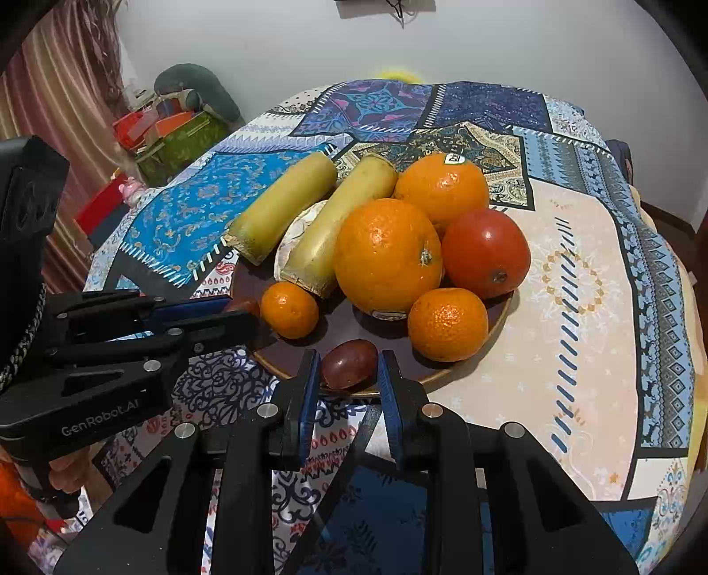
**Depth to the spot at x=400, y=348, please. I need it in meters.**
Roughly 0.143 meters

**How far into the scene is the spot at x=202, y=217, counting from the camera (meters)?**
Roughly 0.276 meters

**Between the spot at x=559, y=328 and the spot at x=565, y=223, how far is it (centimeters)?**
Roughly 10.6 centimeters

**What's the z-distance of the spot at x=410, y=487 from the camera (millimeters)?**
Roughly 102 millimeters

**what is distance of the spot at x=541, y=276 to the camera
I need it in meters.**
Roughly 0.152 meters

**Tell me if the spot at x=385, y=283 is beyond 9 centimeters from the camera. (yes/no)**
Yes

